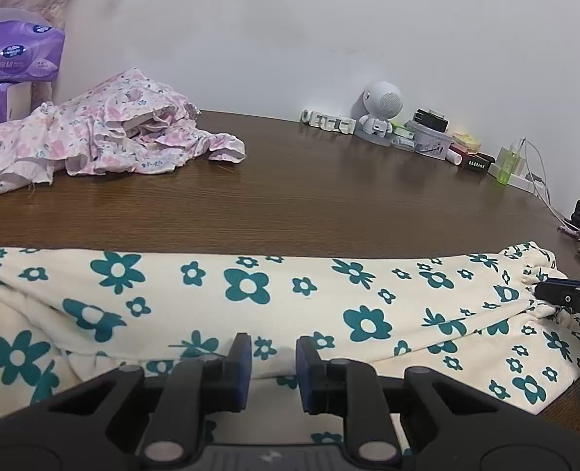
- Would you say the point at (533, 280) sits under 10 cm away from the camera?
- No
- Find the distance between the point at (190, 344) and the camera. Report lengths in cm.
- 16.2 cm
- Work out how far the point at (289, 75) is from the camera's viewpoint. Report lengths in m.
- 0.674 m
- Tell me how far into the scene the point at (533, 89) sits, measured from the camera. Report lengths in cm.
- 90.2 cm
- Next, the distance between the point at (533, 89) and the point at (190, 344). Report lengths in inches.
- 48.3 in
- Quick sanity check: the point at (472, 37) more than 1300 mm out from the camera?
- No
